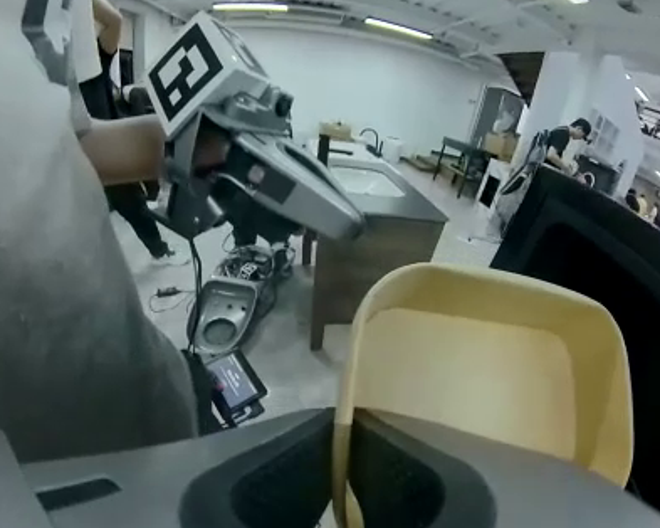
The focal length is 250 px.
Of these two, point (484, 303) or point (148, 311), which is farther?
point (148, 311)

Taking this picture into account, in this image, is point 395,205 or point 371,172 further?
point 371,172

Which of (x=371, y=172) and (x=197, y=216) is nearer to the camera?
(x=197, y=216)

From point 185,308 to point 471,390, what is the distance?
5.124ft

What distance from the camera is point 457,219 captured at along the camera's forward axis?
10.191ft

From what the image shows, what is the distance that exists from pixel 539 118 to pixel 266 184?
437.1 cm

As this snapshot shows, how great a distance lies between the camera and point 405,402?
12.2cm

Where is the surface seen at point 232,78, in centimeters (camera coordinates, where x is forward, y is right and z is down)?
(13.8, -6.2, -11.7)

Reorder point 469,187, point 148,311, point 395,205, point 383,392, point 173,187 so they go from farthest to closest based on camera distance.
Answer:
point 469,187
point 148,311
point 395,205
point 173,187
point 383,392

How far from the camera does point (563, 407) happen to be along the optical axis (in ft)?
0.389

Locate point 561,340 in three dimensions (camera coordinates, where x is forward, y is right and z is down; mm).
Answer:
(130, 158, 50)

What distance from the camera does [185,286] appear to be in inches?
59.28

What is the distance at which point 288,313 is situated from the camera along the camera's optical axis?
4.516 feet

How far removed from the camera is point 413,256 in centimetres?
99.6

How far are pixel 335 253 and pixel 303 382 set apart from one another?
1.996ft

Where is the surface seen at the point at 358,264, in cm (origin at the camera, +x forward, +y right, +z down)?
(99.3, 11.2, 0.3)

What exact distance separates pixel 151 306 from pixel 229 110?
1.574m

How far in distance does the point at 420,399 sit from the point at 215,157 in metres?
0.199

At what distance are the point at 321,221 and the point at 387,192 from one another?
38.10 inches

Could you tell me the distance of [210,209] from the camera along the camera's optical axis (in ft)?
0.609

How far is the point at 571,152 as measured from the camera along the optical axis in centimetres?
182.9

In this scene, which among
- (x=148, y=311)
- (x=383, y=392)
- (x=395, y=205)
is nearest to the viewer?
(x=383, y=392)

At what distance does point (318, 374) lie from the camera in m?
1.118
